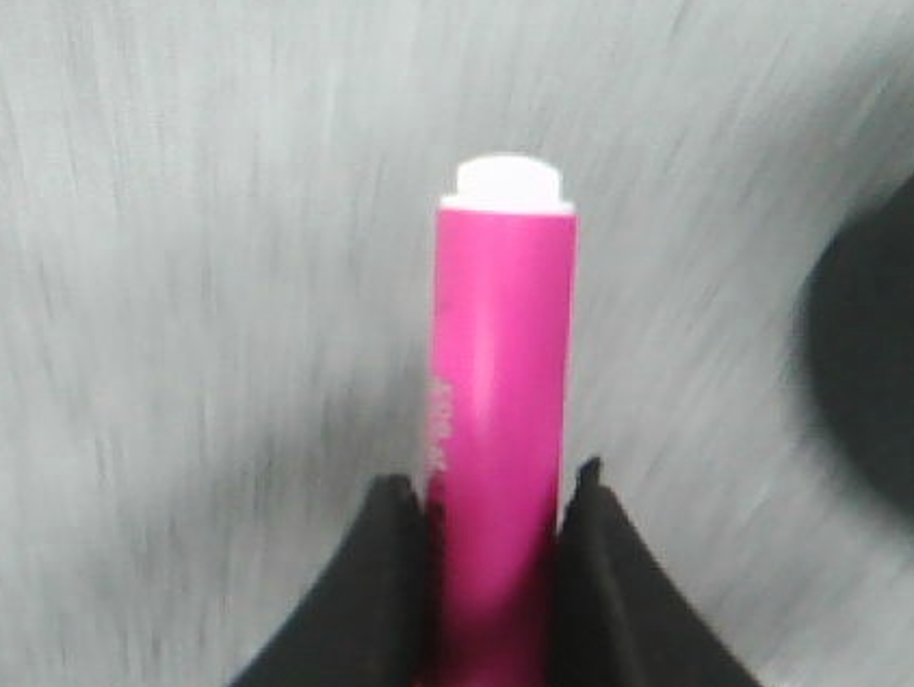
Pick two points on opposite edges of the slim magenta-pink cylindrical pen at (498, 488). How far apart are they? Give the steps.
Physical size ~ 1.4 cm
Edges: (427, 485), (556, 492)
Size in pixels = sqrt((556 - 427)**2 + (492 - 485)**2) = 129 px
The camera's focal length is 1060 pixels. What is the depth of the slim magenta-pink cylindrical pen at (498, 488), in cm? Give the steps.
Depth = focal length * physical size / size in pixels = 1060 * 1.4 / 129 = 11.5 cm
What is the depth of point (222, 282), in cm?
24.9
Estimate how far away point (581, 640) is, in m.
0.089
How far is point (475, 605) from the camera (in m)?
0.110
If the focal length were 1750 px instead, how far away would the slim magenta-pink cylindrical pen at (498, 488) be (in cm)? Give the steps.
Depth = focal length * physical size / size in pixels = 1750 * 1.4 / 129 = 19.0 cm
